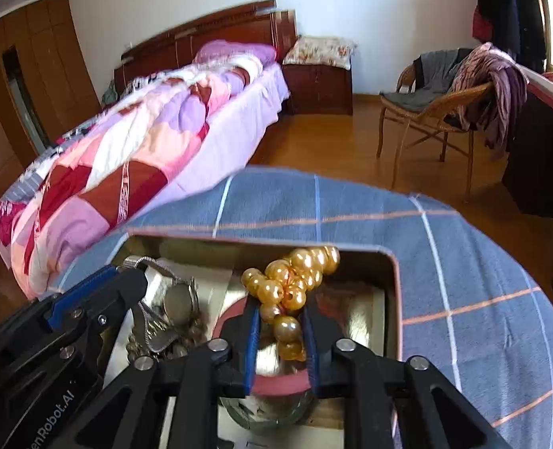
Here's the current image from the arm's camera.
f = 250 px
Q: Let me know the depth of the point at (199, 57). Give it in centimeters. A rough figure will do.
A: About 153 centimeters.
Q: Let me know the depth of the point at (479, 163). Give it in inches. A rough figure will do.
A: The point at (479, 163) sits about 44 inches away.
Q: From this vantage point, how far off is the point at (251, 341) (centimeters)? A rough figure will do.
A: About 8 centimeters from the camera.
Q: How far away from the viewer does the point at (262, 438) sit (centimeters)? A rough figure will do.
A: Roughly 10 centimeters.
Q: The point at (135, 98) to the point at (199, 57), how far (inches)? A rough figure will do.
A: Around 33 inches, point to point.
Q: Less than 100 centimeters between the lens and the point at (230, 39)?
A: no
